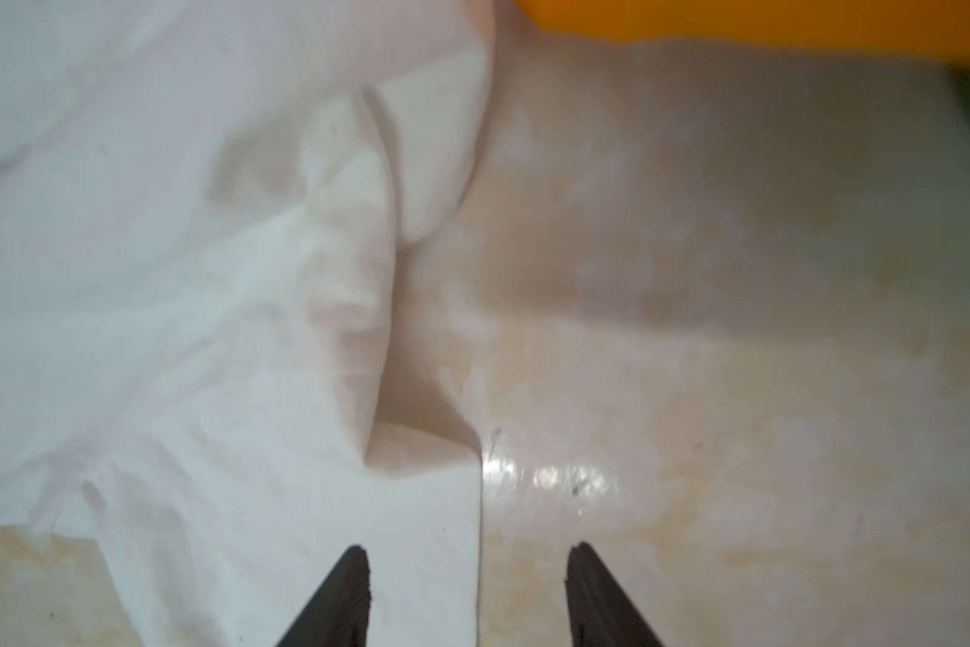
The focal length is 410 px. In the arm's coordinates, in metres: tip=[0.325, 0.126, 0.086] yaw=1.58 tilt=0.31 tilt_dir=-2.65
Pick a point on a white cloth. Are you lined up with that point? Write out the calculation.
White cloth: pixel (212, 129)
Going straight down, the gripper lands at: (486, 430)
Error right in the picture ≈ -0.095 m
Error up in the picture ≈ 0.106 m
Picture right, in the arm's axes = (cos(yaw), sin(yaw)) = (cos(1.58), sin(1.58)) = (-0.009, 1.000)
Picture up, in the arm's axes = (-sin(yaw), cos(yaw)) = (-1.000, -0.009)
Move = error right × picture right + error up × picture up = -0.095 × (-0.009, 1.000) + 0.106 × (-1.000, -0.009) = (-0.105, -0.096) m
Target = tip + move = (0.325, 0.126) + (-0.105, -0.096) = (0.220, 0.030) m
Length of the move = √((-0.105)² + (-0.096)²) = 0.142 m
Lined up (within 0.02 m)? 0.142 ≥ 0.02, so no
